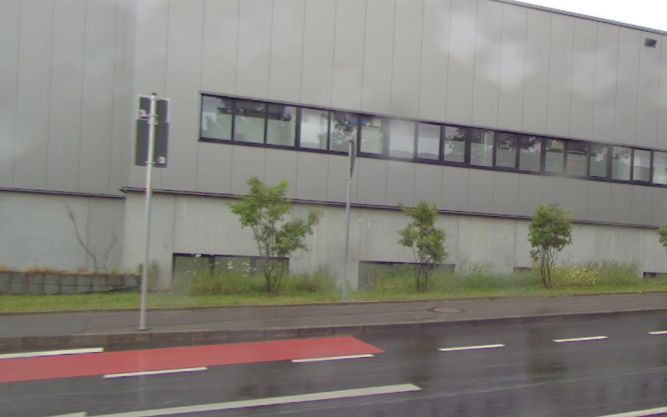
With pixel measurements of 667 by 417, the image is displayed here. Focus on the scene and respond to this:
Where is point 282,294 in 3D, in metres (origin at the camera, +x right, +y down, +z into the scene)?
(-0.98, 1.65, 12.25)

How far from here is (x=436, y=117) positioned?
68.3ft

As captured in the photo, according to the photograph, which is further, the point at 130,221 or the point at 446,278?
the point at 130,221

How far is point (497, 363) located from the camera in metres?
20.9

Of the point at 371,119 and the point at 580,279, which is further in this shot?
the point at 371,119

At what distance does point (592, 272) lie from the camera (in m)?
17.5

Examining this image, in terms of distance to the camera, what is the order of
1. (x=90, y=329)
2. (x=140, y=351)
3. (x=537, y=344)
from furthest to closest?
(x=537, y=344) → (x=90, y=329) → (x=140, y=351)

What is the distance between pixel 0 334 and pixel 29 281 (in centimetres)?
1035

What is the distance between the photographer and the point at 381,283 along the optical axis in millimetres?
15744

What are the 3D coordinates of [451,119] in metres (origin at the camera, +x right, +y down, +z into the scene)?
(4.13, -2.97, 20.85)

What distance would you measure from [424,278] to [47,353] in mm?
10199

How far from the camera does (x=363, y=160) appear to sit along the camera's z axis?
20187 millimetres

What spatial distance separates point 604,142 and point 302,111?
11501 mm

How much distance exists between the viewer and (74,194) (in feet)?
76.3

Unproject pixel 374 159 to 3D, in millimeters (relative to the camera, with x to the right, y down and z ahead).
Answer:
(1394, -1579, 20274)

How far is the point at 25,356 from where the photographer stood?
746 centimetres

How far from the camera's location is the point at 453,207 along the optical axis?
68.6 feet

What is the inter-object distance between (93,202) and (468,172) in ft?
44.6

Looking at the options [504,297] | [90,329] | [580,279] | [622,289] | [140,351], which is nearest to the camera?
[140,351]

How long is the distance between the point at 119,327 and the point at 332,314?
3.12 metres

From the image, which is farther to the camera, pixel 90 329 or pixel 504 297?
pixel 504 297

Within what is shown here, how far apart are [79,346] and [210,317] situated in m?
2.04

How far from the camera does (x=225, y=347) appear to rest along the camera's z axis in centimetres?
805
